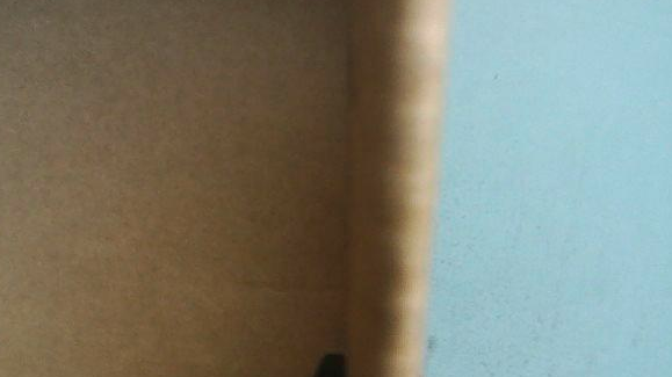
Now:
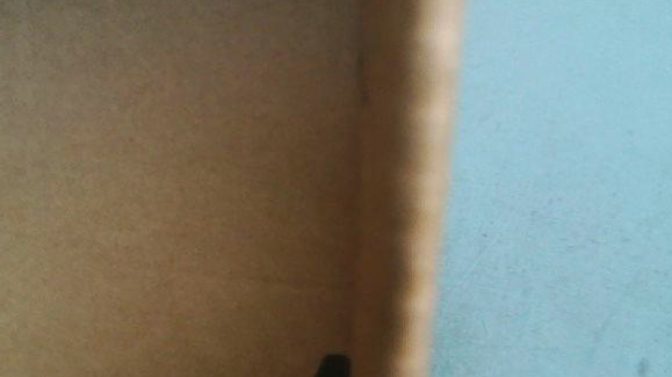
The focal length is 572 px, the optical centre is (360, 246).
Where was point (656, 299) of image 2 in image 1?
[441, 283]
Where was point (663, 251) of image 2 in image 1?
[445, 241]
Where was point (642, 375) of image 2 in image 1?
[431, 348]
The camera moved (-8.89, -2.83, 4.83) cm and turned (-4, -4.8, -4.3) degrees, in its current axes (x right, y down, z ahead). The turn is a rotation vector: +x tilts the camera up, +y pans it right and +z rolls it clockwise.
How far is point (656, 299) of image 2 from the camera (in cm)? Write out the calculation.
In image 1: (441, 283)
Lens distortion: small
Without the rotation = (441, 283) rotated by (4, 4.8, 4.3) degrees = (489, 251)
Parallax in x = 489 - 656 = -167 px
Pixels from centre = 489 - 360 = 129 px
Depth = (focal length * move right - pixels from centre * move ahead) / parallax = (572 * (-8.89) - 129 * 4.83) / (-167) = (-5085.08 - 623.07) / (-167) = -5708.15 / (-167) = 34.2 cm
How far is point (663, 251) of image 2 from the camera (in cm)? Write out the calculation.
In image 1: (445, 241)
Lens distortion: small
Without the rotation = (445, 241) rotated by (4, 4.8, 4.3) degrees = (497, 209)
Parallax in x = 497 - 663 = -166 px
Pixels from centre = 497 - 360 = 137 px
Depth = (focal length * move right - pixels from centre * move ahead) / parallax = (572 * (-8.89) - 137 * 4.83) / (-166) = (-5085.08 - 661.71) / (-166) = -5746.79 / (-166) = 34.6 cm
